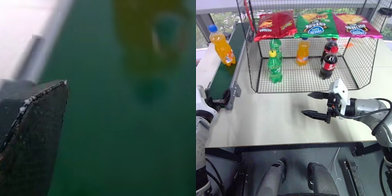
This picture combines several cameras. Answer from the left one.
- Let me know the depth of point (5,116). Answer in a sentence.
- Point (5,116) lies at roughly 75 millimetres from the camera.
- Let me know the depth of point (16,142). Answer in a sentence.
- Point (16,142) lies at roughly 70 millimetres from the camera.
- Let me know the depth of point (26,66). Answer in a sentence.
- Point (26,66) lies at roughly 199 millimetres from the camera.
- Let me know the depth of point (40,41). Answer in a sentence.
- Point (40,41) lies at roughly 214 millimetres from the camera.
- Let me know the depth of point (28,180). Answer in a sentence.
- Point (28,180) lies at roughly 75 millimetres from the camera.
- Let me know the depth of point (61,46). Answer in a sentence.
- Point (61,46) lies at roughly 200 millimetres from the camera.
